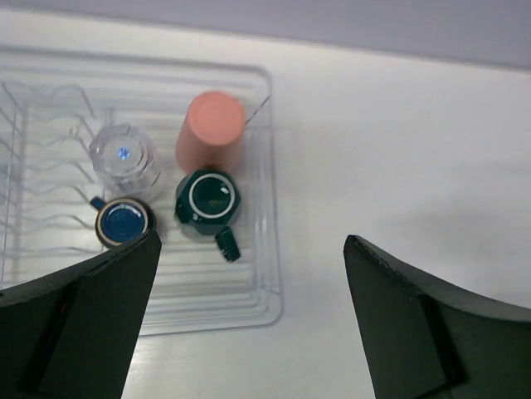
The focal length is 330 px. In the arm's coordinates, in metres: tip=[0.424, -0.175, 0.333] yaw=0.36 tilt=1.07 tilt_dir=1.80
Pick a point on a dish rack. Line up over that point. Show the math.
Dish rack: at (60, 97)
Going straight down, the gripper lands at: (205, 252)
Offset right in the image ~ -0.211 m
Offset up in the image ~ 0.208 m
Image right, in the arm's axes = (cos(yaw), sin(yaw)) = (cos(0.36), sin(0.36)) = (0.936, 0.352)
Image up, in the arm's axes = (-sin(yaw), cos(yaw)) = (-0.352, 0.936)
Move = offset right * image right + offset up * image up = -0.211 * (0.936, 0.352) + 0.208 * (-0.352, 0.936) = (-0.271, 0.120) m
Goal = tip + move = (0.424, -0.175) + (-0.271, 0.120) = (0.153, -0.055) m
Distance to move = sqrt((-0.271)**2 + 0.120**2) = 0.296 m
Lined up before the move (within 0.02 m)? 0.296 >= 0.02, so no
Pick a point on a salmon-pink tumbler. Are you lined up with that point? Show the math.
Salmon-pink tumbler: at (211, 136)
Going straight down, the gripper lands at: (205, 252)
Offset right in the image ~ -0.010 m
Offset up in the image ~ 0.114 m
Image right, in the arm's axes = (cos(yaw), sin(yaw)) = (cos(0.36), sin(0.36)) = (0.936, 0.352)
Image up, in the arm's axes = (-sin(yaw), cos(yaw)) = (-0.352, 0.936)
Move = offset right * image right + offset up * image up = -0.010 * (0.936, 0.352) + 0.114 * (-0.352, 0.936) = (-0.049, 0.103) m
Goal = tip + move = (0.424, -0.175) + (-0.049, 0.103) = (0.375, -0.072) m
Distance to move = sqrt((-0.049)**2 + 0.103**2) = 0.114 m
Lined up (within 0.02 m)? 0.114 >= 0.02, so no
